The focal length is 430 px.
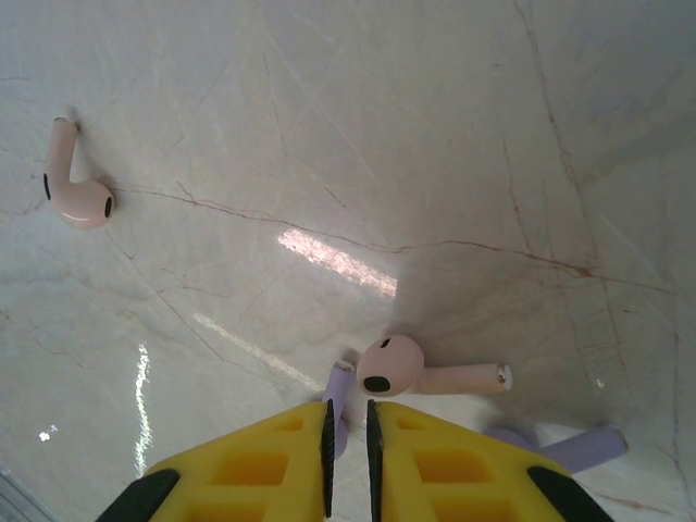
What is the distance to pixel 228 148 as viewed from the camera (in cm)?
10.6

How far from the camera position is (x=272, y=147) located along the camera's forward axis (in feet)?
0.33

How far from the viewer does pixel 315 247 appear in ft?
0.34

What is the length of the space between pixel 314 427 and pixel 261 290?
5.1 cm

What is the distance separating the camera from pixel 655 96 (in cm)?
6.5

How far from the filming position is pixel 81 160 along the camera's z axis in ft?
0.44

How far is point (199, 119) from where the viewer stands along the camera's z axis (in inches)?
4.22

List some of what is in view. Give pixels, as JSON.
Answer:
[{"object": "lilac earbud", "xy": [339, 393]}]

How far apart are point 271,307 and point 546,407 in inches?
2.83

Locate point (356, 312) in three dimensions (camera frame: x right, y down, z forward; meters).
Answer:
(0.003, 0.012, 0.106)

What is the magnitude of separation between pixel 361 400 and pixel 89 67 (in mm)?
119

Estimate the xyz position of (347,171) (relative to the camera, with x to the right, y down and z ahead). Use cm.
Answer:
(0.1, -2.0, 9.4)

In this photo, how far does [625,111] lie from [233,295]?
101 mm

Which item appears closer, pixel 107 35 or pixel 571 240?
pixel 571 240

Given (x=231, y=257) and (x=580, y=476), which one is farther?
(x=231, y=257)

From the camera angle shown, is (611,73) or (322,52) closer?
(611,73)

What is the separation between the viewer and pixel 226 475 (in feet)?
0.22

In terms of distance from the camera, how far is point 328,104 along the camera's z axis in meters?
0.09
